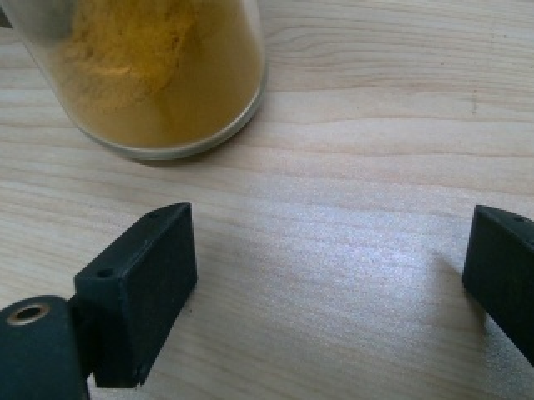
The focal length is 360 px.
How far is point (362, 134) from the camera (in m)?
0.161
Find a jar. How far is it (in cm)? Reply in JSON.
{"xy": [152, 64], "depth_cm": 12.1}
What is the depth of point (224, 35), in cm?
12.9
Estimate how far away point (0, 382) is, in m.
0.049
